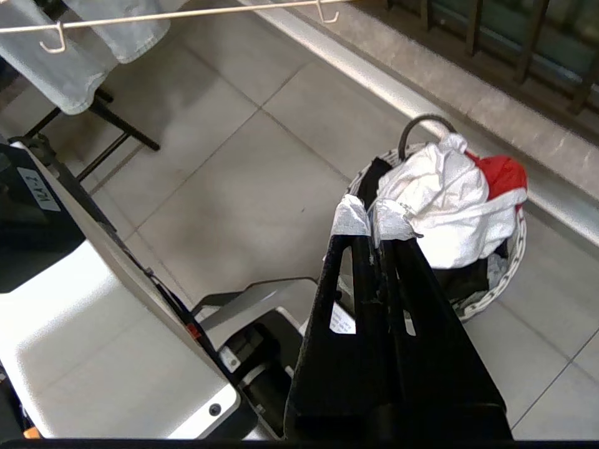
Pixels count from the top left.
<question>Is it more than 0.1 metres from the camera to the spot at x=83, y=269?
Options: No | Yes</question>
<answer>Yes</answer>
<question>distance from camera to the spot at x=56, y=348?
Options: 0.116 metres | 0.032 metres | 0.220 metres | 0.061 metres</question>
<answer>0.220 metres</answer>
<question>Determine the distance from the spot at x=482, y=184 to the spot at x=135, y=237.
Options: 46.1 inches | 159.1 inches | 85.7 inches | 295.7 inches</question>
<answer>46.1 inches</answer>
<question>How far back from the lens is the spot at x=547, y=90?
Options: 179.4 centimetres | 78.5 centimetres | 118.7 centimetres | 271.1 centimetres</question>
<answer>78.5 centimetres</answer>
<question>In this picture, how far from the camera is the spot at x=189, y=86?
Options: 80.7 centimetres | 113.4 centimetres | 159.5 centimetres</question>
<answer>159.5 centimetres</answer>
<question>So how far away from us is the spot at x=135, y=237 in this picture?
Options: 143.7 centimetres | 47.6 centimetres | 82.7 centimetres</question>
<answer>143.7 centimetres</answer>
